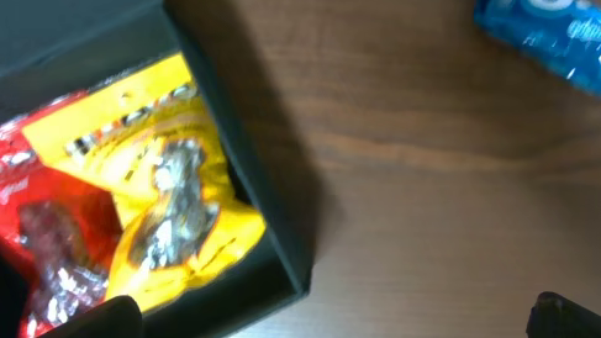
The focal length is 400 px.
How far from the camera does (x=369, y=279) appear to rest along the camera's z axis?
0.288 meters

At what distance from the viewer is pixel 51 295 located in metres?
0.254

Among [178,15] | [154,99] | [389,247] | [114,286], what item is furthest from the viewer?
[178,15]

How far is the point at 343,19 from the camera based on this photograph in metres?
0.305

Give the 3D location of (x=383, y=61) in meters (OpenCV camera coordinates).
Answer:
(0.063, -0.082, 0.301)

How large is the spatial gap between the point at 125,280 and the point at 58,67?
0.430 ft

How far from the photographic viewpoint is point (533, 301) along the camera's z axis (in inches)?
11.02

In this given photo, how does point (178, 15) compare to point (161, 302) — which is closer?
point (161, 302)

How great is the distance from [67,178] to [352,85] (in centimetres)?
20.3

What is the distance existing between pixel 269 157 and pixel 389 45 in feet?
0.408

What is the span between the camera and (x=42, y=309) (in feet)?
0.839

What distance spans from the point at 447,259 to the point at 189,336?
0.189 m

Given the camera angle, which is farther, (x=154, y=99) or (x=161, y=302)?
(x=154, y=99)

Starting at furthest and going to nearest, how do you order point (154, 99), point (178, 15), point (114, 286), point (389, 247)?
1. point (178, 15)
2. point (389, 247)
3. point (154, 99)
4. point (114, 286)

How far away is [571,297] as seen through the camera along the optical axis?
10.96 inches

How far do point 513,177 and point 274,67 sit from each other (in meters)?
0.198

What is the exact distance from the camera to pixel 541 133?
0.290m

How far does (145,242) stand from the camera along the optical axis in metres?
0.244

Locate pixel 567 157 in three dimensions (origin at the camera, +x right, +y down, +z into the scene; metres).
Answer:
(0.202, -0.009, 0.287)

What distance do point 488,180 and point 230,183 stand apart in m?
0.187

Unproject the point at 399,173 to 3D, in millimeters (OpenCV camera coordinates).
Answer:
(74, 3, 294)

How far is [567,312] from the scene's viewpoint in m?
0.076

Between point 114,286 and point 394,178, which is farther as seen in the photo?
point 394,178
